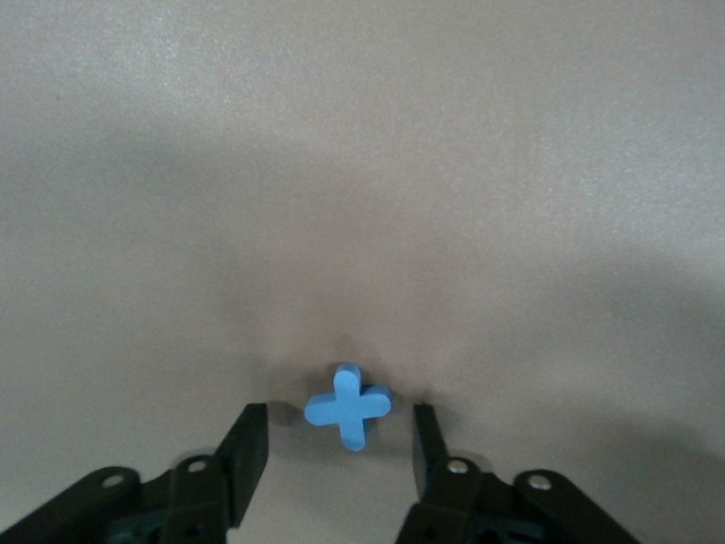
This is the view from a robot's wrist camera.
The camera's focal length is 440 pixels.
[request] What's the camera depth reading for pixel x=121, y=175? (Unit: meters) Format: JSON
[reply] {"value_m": 0.147}
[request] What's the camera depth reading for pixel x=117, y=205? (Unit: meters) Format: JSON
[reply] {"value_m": 0.149}
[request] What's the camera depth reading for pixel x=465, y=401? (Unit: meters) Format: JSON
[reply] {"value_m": 0.154}
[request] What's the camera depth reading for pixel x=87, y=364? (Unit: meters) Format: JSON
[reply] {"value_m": 0.161}
